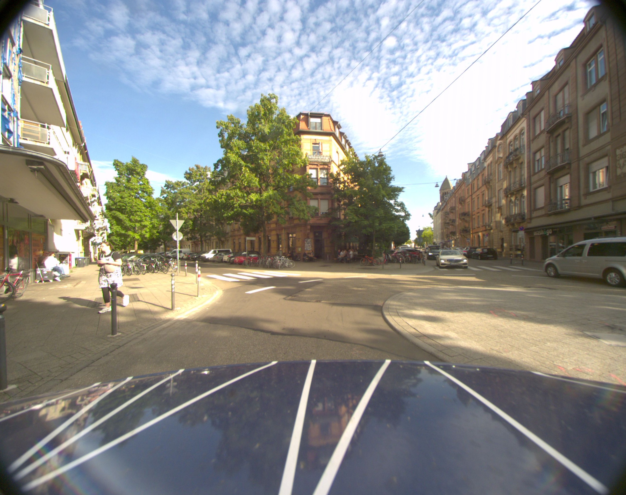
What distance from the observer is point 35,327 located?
4.73m

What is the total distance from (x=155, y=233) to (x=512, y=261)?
128 feet

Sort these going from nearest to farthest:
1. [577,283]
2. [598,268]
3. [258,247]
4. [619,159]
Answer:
1. [598,268]
2. [577,283]
3. [619,159]
4. [258,247]

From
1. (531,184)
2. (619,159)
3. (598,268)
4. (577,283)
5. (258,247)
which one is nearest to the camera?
(598,268)

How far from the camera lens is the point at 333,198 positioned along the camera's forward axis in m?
23.0

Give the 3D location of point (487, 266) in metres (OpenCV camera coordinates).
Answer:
(13.55, 1.32, 17.21)

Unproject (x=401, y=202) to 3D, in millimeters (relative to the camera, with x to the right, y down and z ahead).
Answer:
(7255, -3929, 18393)

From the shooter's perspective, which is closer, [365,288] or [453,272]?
[365,288]

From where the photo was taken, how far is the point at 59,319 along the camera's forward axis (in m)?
5.28

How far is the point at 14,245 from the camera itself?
866 centimetres

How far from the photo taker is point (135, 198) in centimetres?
2736

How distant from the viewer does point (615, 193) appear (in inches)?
511

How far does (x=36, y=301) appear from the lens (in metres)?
7.32

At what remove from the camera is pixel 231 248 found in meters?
43.1

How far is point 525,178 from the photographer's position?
76.6 feet

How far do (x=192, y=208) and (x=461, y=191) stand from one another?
57.6 metres

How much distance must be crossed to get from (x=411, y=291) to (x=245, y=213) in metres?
18.7

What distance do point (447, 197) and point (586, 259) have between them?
72293 millimetres

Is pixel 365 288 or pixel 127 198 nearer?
pixel 365 288

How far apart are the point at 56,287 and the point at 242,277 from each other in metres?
7.99

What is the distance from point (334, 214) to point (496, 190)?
2514cm

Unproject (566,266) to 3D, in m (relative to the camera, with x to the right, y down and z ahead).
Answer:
(11.07, 0.73, 9.66)

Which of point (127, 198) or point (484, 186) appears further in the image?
point (484, 186)
